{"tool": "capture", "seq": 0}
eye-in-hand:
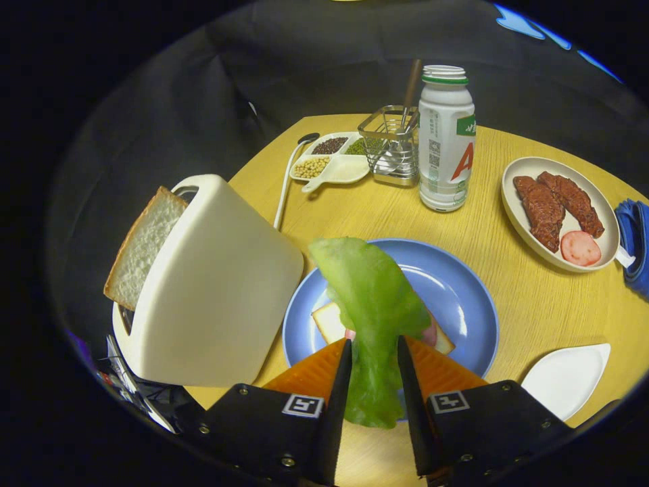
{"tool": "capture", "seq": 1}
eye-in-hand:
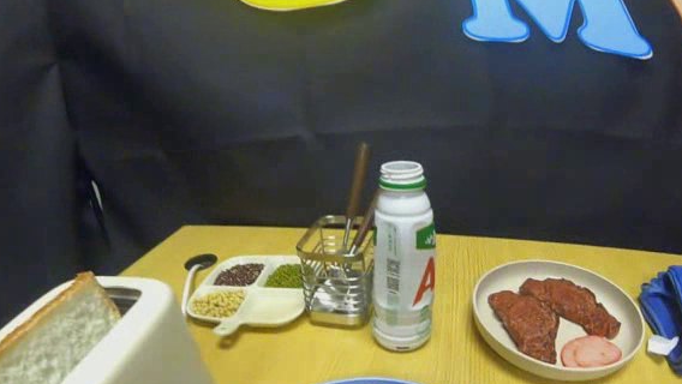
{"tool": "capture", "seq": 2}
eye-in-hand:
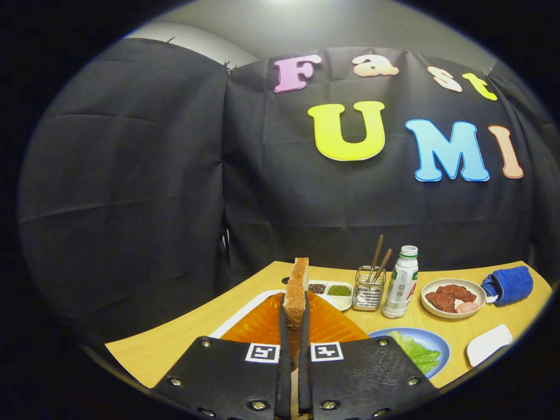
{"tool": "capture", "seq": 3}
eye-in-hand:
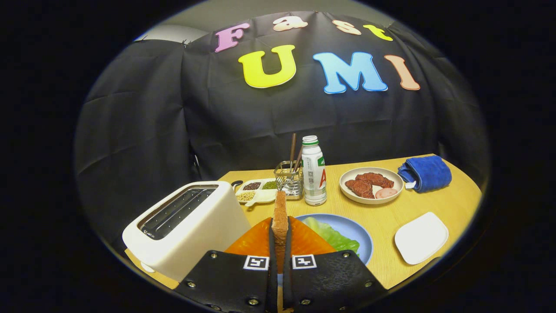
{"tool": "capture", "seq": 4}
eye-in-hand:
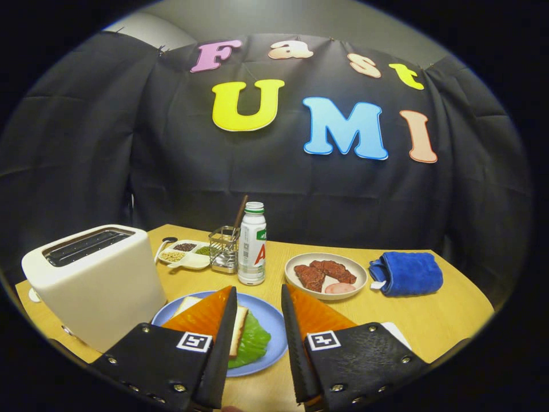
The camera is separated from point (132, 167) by 31 inches.
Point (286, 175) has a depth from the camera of 28 inches.
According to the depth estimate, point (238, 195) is 29 inches from the camera.
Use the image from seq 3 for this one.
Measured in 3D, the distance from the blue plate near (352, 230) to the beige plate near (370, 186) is 8 inches.
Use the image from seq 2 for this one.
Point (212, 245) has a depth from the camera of 36 inches.
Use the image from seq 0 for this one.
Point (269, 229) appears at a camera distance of 9 inches.
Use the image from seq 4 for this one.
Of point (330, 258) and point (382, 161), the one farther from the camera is point (382, 161).
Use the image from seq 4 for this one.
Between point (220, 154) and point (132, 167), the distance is 21 inches.
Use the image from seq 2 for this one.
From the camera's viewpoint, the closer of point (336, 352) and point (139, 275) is point (336, 352).
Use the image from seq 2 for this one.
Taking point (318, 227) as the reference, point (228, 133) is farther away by 6 inches.
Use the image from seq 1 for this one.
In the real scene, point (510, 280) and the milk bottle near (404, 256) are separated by 9 inches, point to point.
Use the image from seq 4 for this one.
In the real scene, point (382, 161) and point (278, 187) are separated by 18 inches, point to point.
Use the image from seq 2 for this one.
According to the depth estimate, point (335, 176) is 28 inches from the camera.
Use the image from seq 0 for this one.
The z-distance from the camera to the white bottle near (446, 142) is 6 inches.
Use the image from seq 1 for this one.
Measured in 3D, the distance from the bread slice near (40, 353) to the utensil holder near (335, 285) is 12 inches.
